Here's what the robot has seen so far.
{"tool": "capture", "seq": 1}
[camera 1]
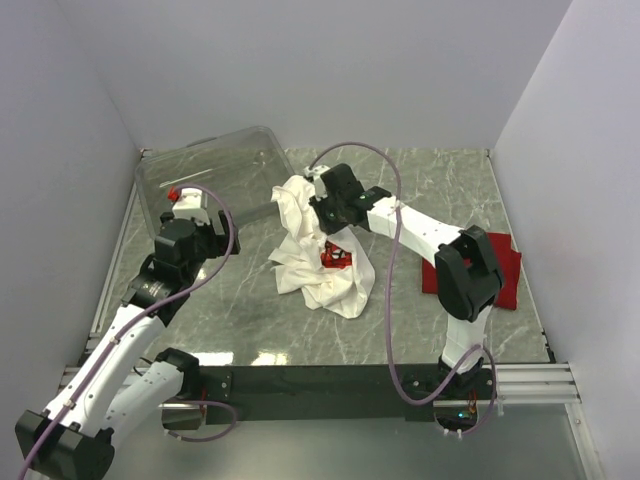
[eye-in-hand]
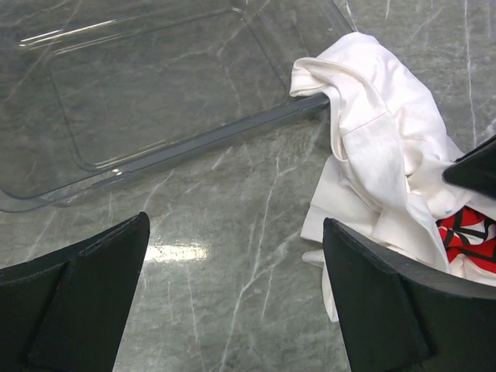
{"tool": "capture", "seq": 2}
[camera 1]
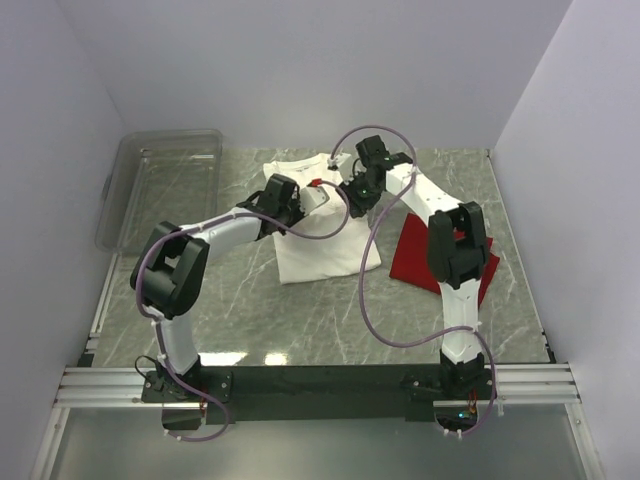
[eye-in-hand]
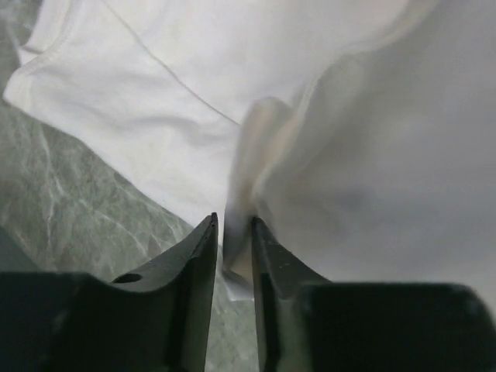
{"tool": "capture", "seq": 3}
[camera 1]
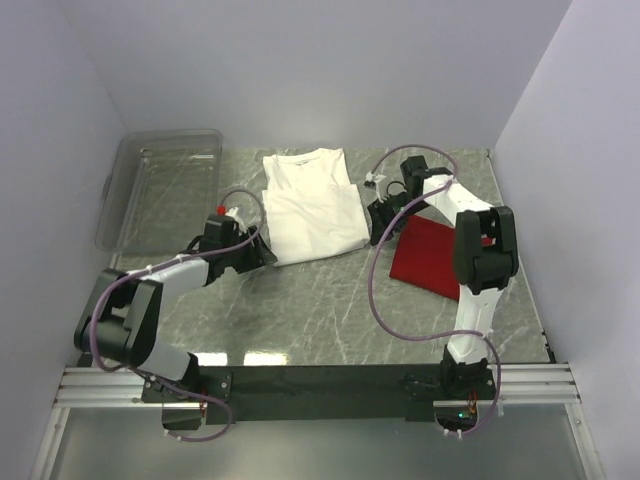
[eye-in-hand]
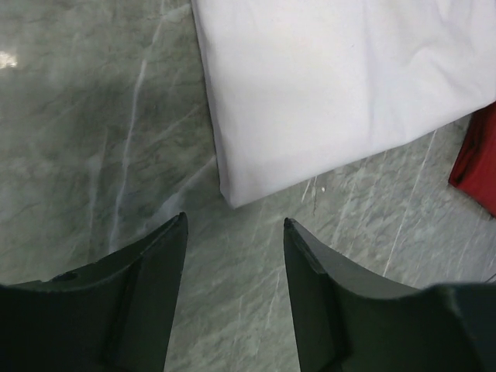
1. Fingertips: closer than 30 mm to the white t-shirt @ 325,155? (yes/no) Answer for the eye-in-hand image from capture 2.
no
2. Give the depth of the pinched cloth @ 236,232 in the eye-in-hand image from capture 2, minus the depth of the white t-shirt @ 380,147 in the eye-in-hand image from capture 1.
-170 mm
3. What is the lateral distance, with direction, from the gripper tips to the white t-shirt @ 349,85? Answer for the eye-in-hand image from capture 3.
71 mm right
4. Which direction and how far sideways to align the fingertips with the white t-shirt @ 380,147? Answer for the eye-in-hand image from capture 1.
144 mm right
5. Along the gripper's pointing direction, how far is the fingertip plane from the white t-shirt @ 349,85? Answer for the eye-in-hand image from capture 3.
roughly 95 mm
